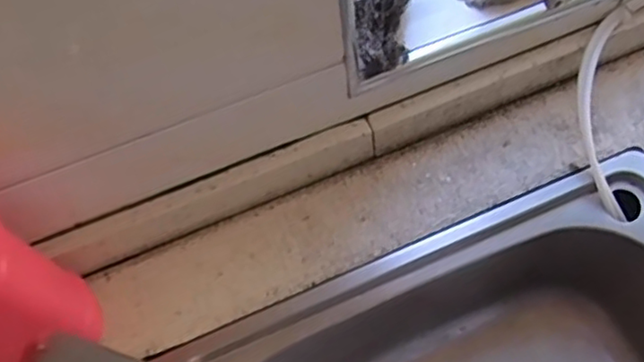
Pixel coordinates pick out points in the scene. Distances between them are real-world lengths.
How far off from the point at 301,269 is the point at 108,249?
0.157 meters

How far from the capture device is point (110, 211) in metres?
0.528

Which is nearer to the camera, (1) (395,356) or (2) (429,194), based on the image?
(2) (429,194)

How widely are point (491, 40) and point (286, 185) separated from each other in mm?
218

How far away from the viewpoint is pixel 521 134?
1.941 feet

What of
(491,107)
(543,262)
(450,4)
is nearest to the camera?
(450,4)

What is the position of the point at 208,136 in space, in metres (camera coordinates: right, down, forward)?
(-0.084, -0.034, 0.501)

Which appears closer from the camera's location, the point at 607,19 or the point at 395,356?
the point at 607,19

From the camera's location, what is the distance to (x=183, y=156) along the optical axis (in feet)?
1.667

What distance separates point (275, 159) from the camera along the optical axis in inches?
21.34

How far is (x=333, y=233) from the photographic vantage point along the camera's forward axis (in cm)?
56.5

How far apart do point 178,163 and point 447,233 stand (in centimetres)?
23.0

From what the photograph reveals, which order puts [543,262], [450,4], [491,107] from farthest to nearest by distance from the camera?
[543,262] → [491,107] → [450,4]

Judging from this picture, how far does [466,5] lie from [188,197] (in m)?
0.277

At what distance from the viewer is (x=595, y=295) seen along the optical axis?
0.659 metres

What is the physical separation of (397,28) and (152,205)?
0.242 metres

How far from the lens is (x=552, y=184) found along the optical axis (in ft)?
1.855

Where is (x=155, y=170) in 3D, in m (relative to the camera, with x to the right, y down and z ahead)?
(-0.125, -0.008, 0.509)

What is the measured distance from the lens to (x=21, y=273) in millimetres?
428

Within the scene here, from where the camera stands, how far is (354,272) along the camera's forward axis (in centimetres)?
55.2

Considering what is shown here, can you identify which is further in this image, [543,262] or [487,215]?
[543,262]

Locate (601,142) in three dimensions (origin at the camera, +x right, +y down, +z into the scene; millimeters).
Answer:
(262, -36, 587)

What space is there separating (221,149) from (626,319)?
44.6cm
